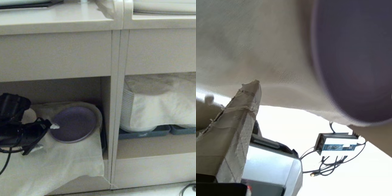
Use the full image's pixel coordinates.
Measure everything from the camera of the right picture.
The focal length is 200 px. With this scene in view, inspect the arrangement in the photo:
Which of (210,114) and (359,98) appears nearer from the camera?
(359,98)

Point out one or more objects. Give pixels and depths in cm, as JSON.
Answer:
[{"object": "plate", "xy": [381, 49], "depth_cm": 19.5}]

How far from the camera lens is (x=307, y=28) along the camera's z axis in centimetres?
15.4

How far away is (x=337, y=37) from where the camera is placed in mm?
170

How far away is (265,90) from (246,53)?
43 mm

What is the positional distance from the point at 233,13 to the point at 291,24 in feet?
0.136

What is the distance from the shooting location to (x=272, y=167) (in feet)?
1.717

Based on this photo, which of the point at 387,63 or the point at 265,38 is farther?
the point at 387,63

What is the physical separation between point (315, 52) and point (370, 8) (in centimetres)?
6.8

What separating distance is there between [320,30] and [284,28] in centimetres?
2.9

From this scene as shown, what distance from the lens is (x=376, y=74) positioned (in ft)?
0.660

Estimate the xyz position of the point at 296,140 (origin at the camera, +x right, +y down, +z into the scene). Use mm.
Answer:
(14, 184, 844)

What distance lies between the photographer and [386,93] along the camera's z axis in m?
0.206

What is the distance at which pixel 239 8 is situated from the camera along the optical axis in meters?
0.143

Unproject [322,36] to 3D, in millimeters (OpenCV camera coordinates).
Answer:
(24, -50, 161)

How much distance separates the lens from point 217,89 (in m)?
0.186

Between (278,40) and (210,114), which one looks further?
(210,114)

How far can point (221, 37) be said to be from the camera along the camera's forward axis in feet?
0.500
